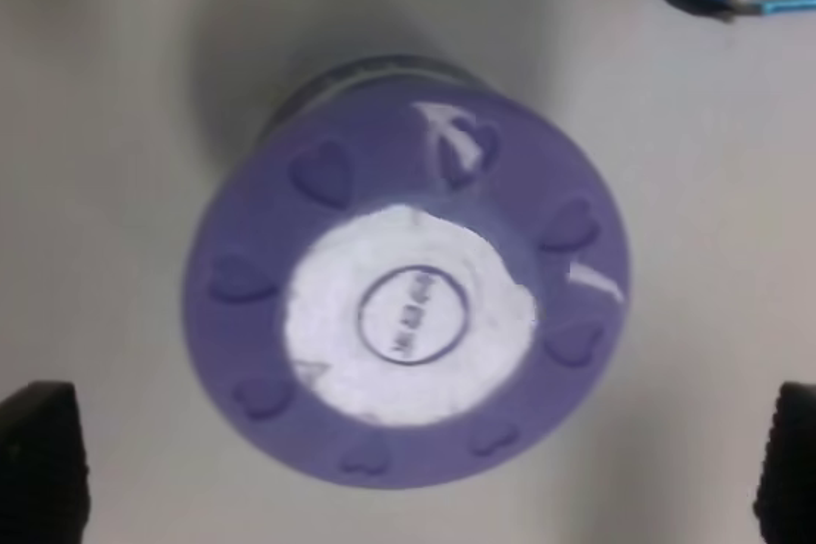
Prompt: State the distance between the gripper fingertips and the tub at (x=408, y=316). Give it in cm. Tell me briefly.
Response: The separation between the fingertips and the tub at (x=408, y=316) measures 3.0 centimeters.

